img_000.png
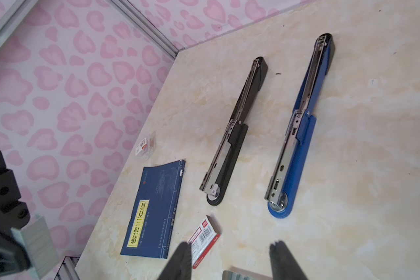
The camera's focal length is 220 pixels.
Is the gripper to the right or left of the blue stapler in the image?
Left.
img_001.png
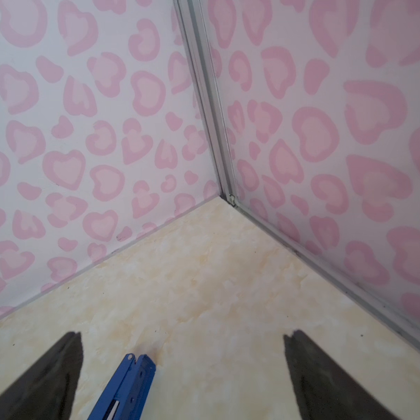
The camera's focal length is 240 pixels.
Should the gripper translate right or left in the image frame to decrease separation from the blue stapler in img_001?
Left.
